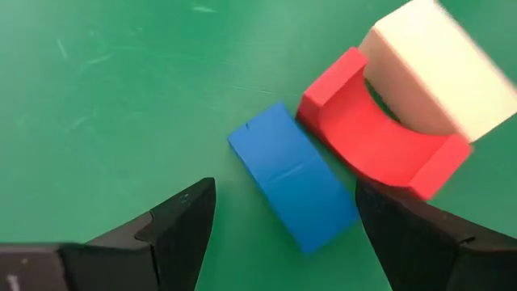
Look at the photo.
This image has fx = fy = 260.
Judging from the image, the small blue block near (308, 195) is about 5.8 cm long.
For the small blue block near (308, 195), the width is 2.7 cm.
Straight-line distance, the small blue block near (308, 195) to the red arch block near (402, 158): 4.1 cm.
